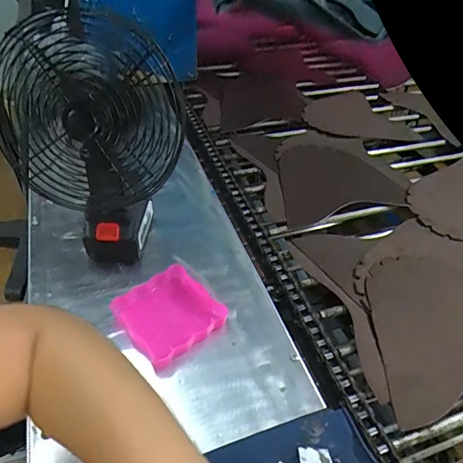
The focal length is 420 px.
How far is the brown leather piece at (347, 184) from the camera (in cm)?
84.4
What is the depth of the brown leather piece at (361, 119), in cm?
99.2
